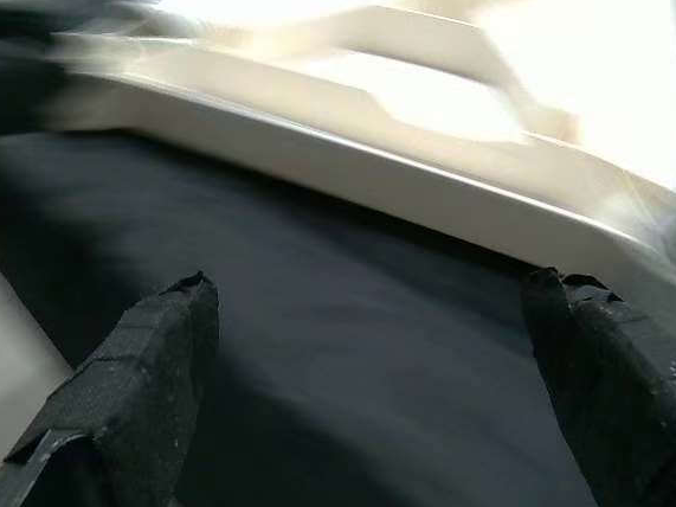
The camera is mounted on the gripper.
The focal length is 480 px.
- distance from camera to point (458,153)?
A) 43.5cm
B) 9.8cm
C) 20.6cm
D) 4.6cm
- C)
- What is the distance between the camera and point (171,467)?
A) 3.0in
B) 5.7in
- A)
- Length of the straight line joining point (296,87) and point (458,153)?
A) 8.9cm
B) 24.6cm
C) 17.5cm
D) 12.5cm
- A)
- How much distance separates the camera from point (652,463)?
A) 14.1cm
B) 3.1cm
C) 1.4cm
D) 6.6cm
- D)
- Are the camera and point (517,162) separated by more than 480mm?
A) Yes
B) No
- B)
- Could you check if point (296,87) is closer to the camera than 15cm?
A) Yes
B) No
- B)
